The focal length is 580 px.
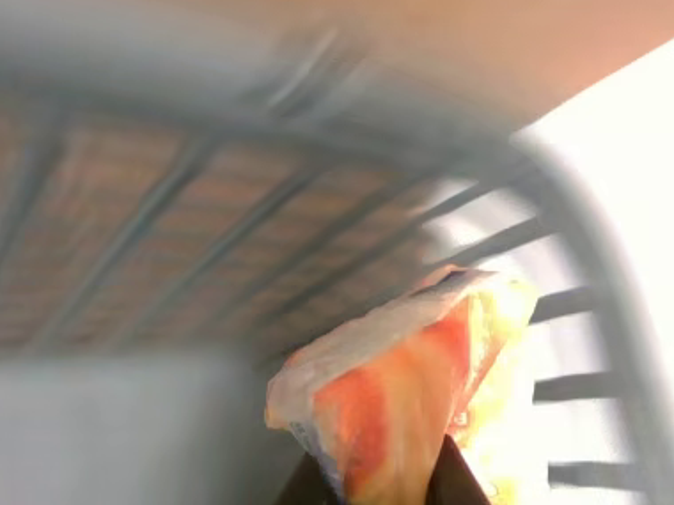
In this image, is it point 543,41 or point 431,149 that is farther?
point 543,41

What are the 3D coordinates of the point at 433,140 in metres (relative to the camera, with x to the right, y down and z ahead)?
(0.029, -0.033, 0.172)

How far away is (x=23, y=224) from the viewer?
0.169 metres

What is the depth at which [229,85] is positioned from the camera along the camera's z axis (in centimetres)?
12.9

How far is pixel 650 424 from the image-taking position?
20.4 centimetres

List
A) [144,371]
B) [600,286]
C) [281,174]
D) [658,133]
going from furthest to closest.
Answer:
[658,133] → [144,371] → [600,286] → [281,174]

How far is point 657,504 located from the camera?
20.1 centimetres

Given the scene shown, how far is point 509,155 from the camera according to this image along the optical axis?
0.194 m

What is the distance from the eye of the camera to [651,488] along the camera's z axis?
0.203 m

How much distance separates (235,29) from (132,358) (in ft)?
0.823

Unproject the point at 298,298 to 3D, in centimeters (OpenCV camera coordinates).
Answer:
(-1.9, 2.4, 30.2)

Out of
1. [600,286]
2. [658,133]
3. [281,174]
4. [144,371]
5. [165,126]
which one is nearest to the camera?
[165,126]

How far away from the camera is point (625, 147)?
44.2cm

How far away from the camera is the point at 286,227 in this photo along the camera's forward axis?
212mm

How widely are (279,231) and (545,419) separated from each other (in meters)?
0.134

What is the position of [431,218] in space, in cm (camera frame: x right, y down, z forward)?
(3.8, -1.4, 23.2)

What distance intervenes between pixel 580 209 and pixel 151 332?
0.705 ft

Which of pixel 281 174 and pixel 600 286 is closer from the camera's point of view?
pixel 281 174

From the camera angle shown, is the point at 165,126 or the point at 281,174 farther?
the point at 281,174

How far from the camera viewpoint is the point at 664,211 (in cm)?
42.1

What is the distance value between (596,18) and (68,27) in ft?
1.153

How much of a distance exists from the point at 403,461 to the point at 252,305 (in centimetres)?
22.4

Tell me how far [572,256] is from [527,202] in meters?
0.028
